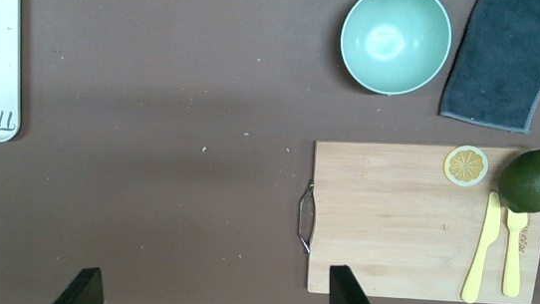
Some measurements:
in gripper frame, up/down to the green bowl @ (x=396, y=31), in cm? No need to be exact.
15 centimetres up
Is it a move to the right to line the TCP up with the green bowl?
yes
how far do I still have to push forward to be even with the green bowl
Give it in cm. No need to be exact.
approx. 36 centimetres
